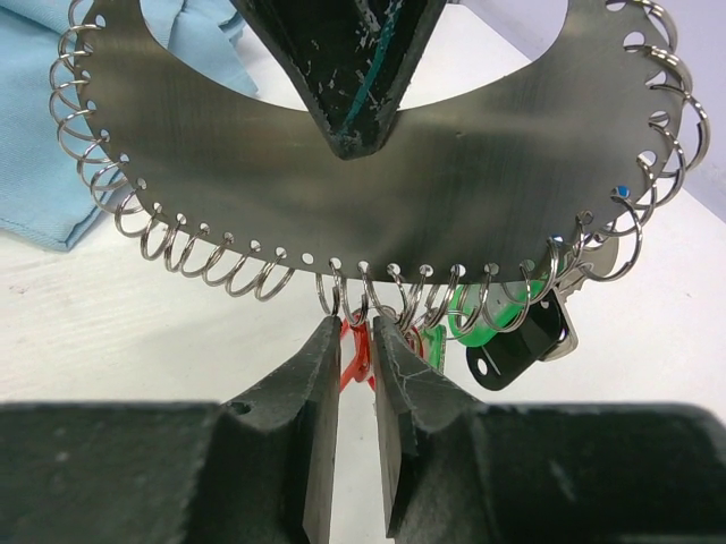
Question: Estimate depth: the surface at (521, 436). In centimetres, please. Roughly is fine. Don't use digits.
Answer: Three centimetres.

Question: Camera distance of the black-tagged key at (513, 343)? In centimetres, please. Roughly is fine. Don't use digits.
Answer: Fourteen centimetres.

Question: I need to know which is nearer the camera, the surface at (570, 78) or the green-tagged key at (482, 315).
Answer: The surface at (570, 78).

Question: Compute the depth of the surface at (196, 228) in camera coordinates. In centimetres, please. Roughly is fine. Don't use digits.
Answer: Fourteen centimetres.

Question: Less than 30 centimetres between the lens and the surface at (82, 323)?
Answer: Yep.

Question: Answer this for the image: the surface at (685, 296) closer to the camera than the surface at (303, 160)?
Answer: Nope.

